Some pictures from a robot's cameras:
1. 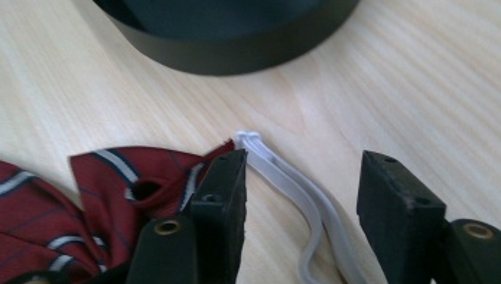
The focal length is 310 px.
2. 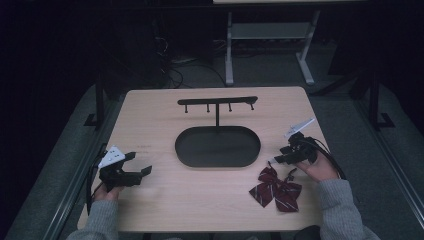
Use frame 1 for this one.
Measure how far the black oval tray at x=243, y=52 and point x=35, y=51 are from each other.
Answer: 12.3 centimeters.
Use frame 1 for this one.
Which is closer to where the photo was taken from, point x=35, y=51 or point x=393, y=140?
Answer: Point x=393, y=140.
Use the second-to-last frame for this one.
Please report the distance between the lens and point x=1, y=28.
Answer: 19.0 centimeters.
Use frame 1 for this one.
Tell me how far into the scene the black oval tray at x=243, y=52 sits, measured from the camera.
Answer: 13.8 centimeters.
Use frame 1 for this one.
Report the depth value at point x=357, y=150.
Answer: 13.7 centimeters.
